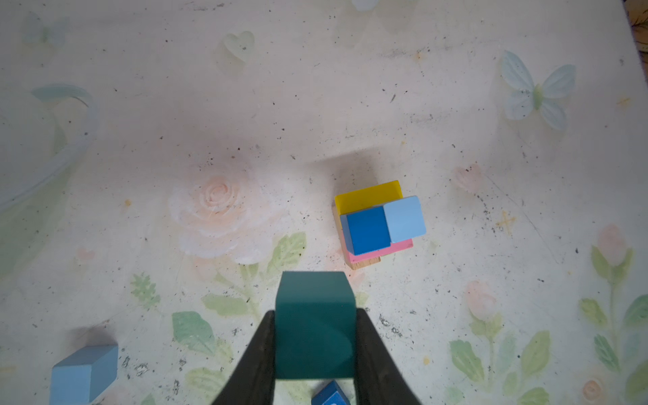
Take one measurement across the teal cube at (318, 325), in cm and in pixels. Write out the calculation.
Physical size ≈ 2.9 cm
Edge pixels: (275, 325), (355, 325)
Apparent size = 355 - 275 = 80 px
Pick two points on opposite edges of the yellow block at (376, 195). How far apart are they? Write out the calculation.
Physical size ≈ 6.2 cm
Edge pixels: (336, 206), (401, 189)
Apparent size = sqrt((401 - 336)^2 + (206 - 189)^2) = 67 px
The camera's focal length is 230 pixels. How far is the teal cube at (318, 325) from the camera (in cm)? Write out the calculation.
Depth = focal length * physical size / apparent size = 230 * 2.9 / 80 = 8.3 cm
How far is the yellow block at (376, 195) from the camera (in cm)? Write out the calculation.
Depth = focal length * physical size / apparent size = 230 * 6.2 / 67 = 21.3 cm
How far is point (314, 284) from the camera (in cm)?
9.6
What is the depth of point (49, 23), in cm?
23.6
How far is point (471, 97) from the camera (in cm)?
27.6
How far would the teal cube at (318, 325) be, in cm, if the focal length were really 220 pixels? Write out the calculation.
Depth = focal length * physical size / apparent size = 220 * 2.9 / 80 = 8.0 cm
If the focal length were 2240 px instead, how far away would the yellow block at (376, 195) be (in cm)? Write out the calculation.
Depth = focal length * physical size / apparent size = 2240 * 6.2 / 67 = 207.3 cm
